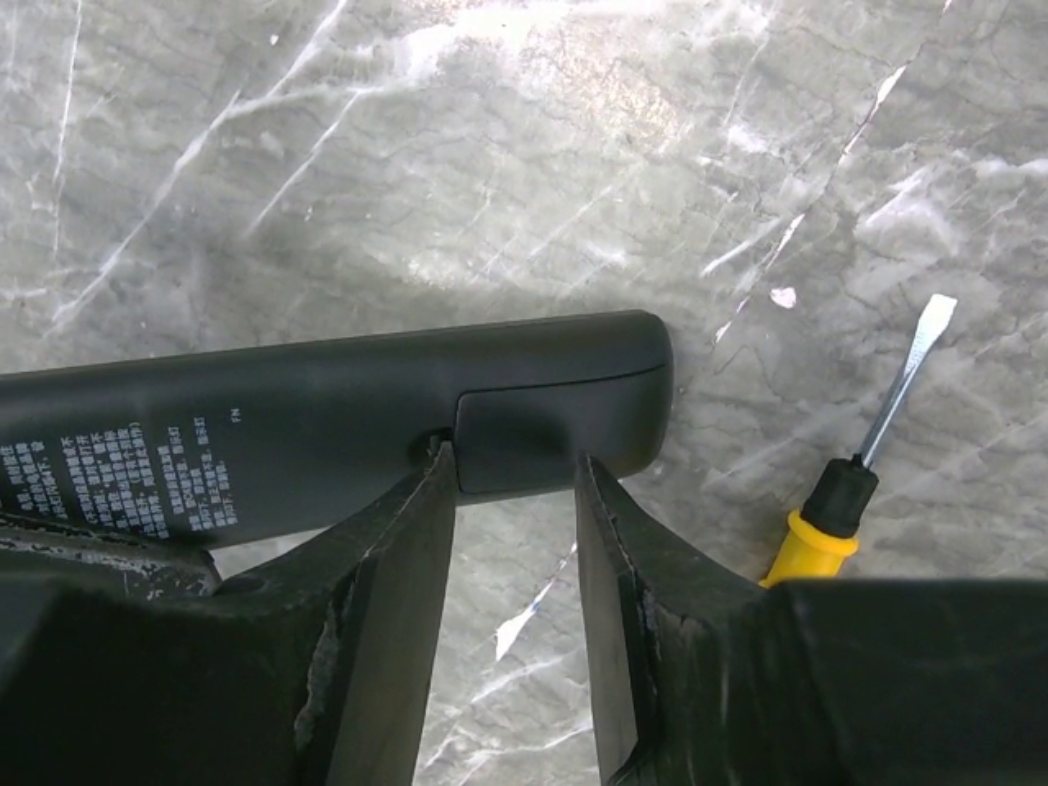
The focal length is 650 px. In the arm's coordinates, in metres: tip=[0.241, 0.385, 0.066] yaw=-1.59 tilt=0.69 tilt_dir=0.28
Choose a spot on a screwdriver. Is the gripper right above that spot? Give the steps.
Screwdriver: pixel (847, 480)
Where the gripper would land: (520, 460)
Error right in the picture ≈ 0.080 m
Error up in the picture ≈ -0.009 m
Picture right, in the arm's axes = (cos(yaw), sin(yaw)) = (cos(-1.59), sin(-1.59)) = (-0.019, -1.000)
Picture up, in the arm's axes = (-sin(yaw), cos(yaw)) = (1.000, -0.019)
Move = error right * picture right + error up * picture up = 0.080 * (-0.019, -1.000) + (-0.009) * (1.000, -0.019) = (-0.011, -0.080) m
New position = tip + move = (0.241, 0.385) + (-0.011, -0.080) = (0.230, 0.305) m
Length of the move = sqrt((-0.011)^2 + (-0.080)^2) = 0.081 m
Lined up (within 0.02 m)? 0.081 >= 0.02, so no
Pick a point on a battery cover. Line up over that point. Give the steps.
Battery cover: pixel (549, 429)
Where the gripper would land: (520, 460)
Error right in the picture ≈ 0.006 m
Error up in the picture ≈ 0.007 m
Picture right, in the arm's axes = (cos(yaw), sin(yaw)) = (cos(-1.59), sin(-1.59)) = (-0.019, -1.000)
Picture up, in the arm's axes = (-sin(yaw), cos(yaw)) = (1.000, -0.019)
Move = error right * picture right + error up * picture up = 0.006 * (-0.019, -1.000) + 0.007 * (1.000, -0.019) = (0.007, -0.006) m
New position = tip + move = (0.241, 0.385) + (0.007, -0.006) = (0.248, 0.379) m
Length of the move = sqrt(0.007^2 + (-0.006)^2) = 0.009 m
Lined up before the move (within 0.02 m)? 0.009 < 0.02, so yes
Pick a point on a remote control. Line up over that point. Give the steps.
Remote control: pixel (328, 418)
Where the gripper would land: (520, 460)
Error right in the picture ≈ -0.037 m
Error up in the picture ≈ 0.014 m
Picture right, in the arm's axes = (cos(yaw), sin(yaw)) = (cos(-1.59), sin(-1.59)) = (-0.019, -1.000)
Picture up, in the arm's axes = (-sin(yaw), cos(yaw)) = (1.000, -0.019)
Move = error right * picture right + error up * picture up = -0.037 * (-0.019, -1.000) + 0.014 * (1.000, -0.019) = (0.015, 0.037) m
New position = tip + move = (0.241, 0.385) + (0.015, 0.037) = (0.256, 0.422) m
Length of the move = sqrt(0.015^2 + 0.037^2) = 0.040 m
Lined up before the move (within 0.02 m)? 0.040 >= 0.02, so no
